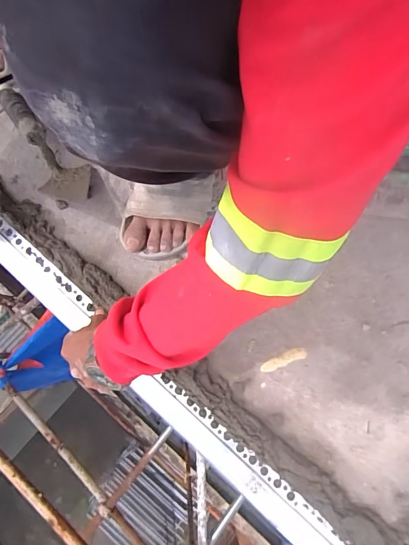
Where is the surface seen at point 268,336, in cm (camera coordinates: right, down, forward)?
(8.5, 8.4, 51.6)

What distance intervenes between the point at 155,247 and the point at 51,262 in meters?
0.142

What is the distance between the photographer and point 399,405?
0.502 meters

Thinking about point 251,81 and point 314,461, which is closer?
point 251,81

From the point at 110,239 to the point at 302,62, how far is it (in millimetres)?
419

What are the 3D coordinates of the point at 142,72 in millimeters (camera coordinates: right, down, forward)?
(-27, -86, 158)

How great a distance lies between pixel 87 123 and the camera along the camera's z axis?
17.7 centimetres

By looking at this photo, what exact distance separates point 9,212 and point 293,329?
428 mm

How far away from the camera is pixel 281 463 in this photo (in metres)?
0.469

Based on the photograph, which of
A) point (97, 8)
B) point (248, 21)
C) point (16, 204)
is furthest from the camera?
point (16, 204)

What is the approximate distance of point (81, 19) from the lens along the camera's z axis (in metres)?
0.143

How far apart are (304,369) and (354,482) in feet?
0.464

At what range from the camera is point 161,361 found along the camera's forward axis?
346 mm

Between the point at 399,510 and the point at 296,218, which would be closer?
the point at 296,218

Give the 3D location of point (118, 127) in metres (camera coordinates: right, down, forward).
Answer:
(-0.042, -0.070, 0.178)

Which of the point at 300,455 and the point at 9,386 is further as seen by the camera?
the point at 9,386

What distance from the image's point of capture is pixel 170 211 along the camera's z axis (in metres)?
0.494

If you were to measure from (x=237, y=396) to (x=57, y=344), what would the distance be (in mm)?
2511

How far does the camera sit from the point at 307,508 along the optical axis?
46.3 centimetres

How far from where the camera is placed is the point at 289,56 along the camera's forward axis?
161 mm

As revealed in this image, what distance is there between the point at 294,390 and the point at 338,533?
0.158 metres

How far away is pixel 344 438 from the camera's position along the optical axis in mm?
494

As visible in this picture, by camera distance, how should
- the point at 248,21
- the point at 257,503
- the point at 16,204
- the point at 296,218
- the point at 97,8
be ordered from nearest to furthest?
the point at 97,8
the point at 248,21
the point at 296,218
the point at 257,503
the point at 16,204
